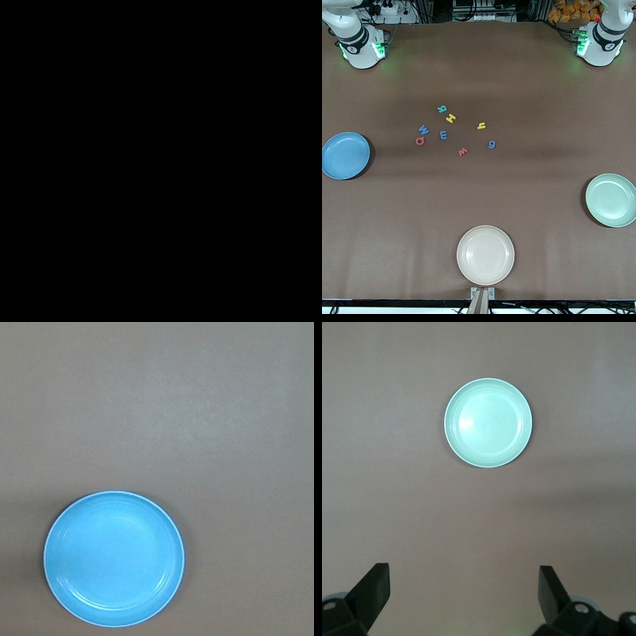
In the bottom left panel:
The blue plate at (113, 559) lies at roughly 561 millimeters from the camera.
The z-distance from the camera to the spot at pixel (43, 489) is 548 millimeters.
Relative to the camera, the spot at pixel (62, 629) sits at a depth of 563 millimeters.
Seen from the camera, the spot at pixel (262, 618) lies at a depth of 592 millimeters.
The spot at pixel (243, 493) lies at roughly 577 millimeters from the camera.
